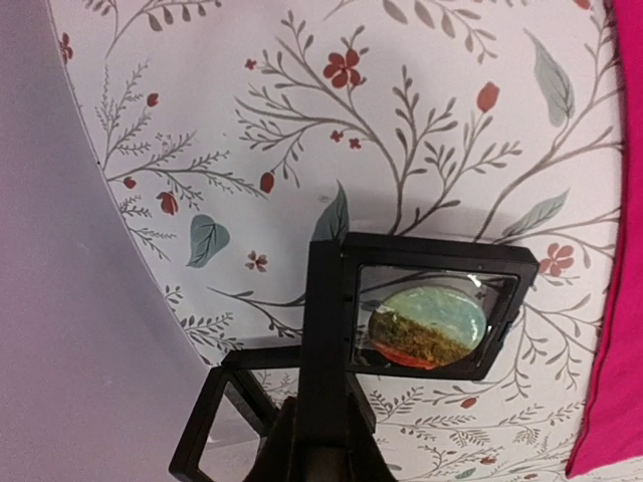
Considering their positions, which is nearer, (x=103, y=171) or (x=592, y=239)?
(x=592, y=239)

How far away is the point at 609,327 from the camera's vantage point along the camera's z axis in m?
0.112

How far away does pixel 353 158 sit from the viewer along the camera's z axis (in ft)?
0.379

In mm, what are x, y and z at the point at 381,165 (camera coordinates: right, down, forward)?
(21, -24, 114)

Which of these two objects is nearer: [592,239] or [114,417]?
[592,239]

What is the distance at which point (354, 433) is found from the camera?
0.071 m

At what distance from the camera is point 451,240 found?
12.0 cm

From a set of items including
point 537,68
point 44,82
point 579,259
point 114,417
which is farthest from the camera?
point 114,417

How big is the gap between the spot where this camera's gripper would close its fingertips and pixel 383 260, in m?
0.051

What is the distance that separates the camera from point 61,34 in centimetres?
11.7

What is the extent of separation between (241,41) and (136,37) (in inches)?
2.01

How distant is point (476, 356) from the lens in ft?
0.424

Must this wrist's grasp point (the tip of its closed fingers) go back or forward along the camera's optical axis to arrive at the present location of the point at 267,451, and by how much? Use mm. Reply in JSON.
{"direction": "back", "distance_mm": 29}

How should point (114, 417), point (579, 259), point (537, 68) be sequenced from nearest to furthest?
point (537, 68)
point (579, 259)
point (114, 417)

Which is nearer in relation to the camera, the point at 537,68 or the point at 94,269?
the point at 537,68

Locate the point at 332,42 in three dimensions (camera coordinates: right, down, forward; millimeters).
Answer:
(4, -62, 98)

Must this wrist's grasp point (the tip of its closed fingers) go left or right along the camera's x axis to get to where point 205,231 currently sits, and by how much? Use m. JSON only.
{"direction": "left", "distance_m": 0.051}

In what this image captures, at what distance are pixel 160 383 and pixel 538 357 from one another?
0.237 meters

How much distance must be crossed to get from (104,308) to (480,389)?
0.227m

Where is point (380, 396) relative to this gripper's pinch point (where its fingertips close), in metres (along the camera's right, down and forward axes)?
(0.033, 0.035, 0.077)

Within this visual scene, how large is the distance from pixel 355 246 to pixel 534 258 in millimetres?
65

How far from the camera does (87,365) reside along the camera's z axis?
0.169 m

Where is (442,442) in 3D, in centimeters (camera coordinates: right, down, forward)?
(7.8, 13.0, 18.1)

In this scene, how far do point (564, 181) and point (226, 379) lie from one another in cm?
18.4

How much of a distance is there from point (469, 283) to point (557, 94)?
0.234 feet

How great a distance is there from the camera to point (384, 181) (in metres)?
0.117

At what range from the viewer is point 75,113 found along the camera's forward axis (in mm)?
163
